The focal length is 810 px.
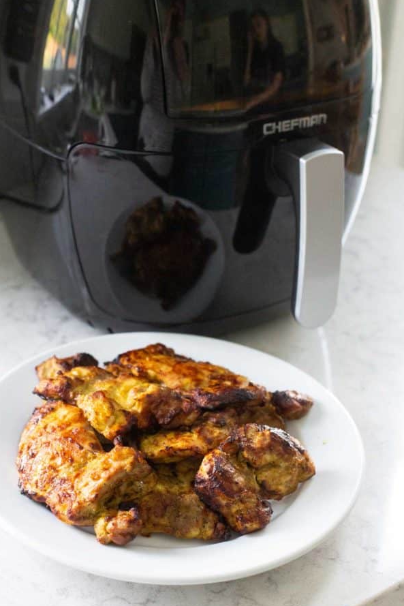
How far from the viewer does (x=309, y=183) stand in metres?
0.62

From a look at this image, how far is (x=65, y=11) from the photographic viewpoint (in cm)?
60

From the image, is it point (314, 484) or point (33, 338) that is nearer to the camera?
point (314, 484)

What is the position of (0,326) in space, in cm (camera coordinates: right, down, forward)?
(-19, 2, 77)

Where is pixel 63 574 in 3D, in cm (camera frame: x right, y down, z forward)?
(-9, 17, 51)

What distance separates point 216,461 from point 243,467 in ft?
0.08

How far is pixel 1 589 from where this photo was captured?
1.63 feet

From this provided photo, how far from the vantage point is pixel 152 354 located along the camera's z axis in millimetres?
619

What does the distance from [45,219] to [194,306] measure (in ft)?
0.49

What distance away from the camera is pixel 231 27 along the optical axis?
585 millimetres

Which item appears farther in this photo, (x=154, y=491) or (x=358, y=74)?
(x=358, y=74)

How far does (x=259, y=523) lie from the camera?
0.49 m

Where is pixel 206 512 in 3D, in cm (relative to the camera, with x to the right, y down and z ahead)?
(0, 13, 50)

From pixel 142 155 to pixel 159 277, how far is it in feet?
0.36

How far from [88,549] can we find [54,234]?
1.02ft

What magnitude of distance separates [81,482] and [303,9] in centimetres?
38

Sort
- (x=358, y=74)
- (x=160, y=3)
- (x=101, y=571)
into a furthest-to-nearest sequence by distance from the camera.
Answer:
(x=358, y=74) > (x=160, y=3) > (x=101, y=571)

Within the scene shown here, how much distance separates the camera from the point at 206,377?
0.59 meters

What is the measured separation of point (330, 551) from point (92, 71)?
1.23 ft

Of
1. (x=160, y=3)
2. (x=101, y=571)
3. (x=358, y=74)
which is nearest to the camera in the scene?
(x=101, y=571)

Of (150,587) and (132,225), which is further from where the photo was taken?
(132,225)

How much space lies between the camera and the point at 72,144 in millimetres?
632

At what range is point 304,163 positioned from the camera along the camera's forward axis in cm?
61
